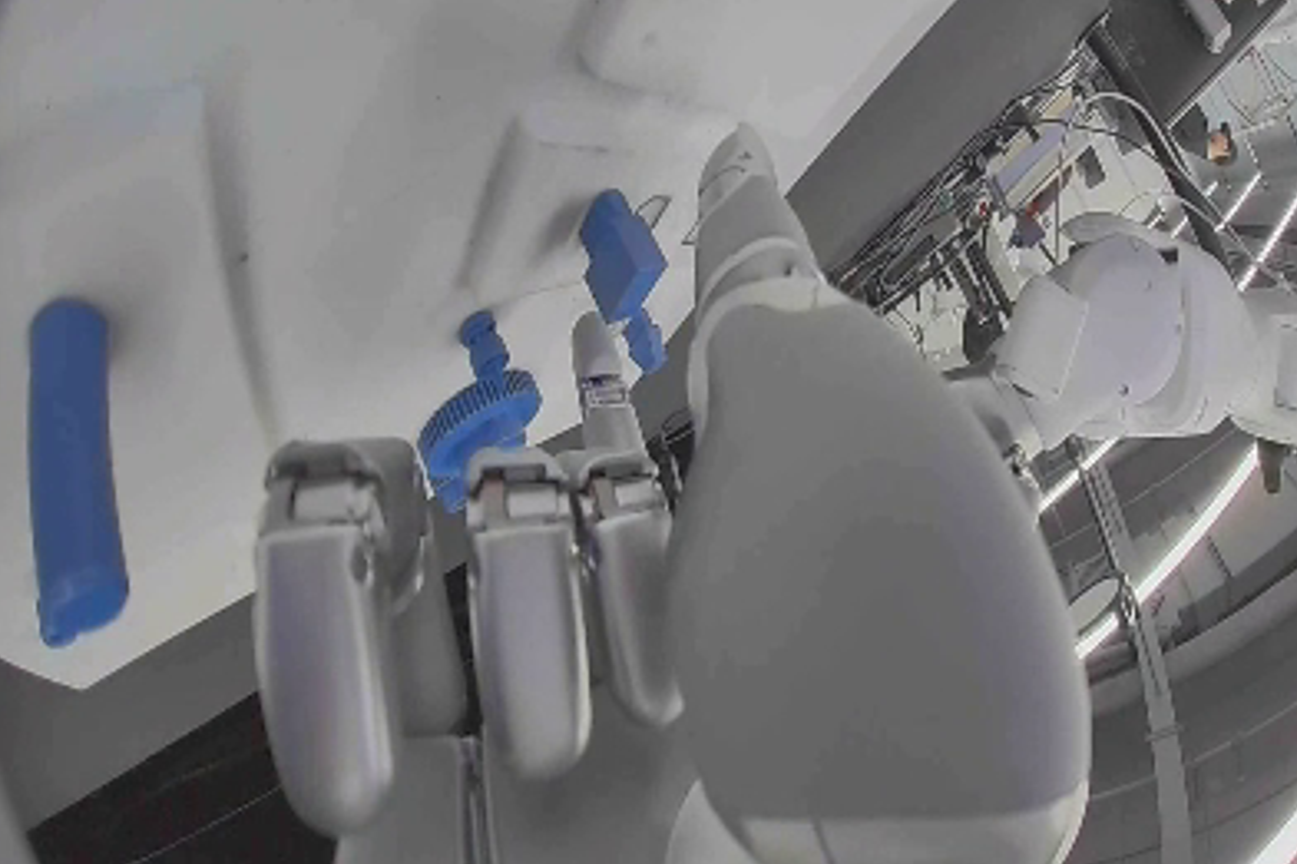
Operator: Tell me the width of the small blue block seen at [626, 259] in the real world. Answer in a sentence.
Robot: The breadth of the small blue block seen at [626, 259] is about 2.2 cm.
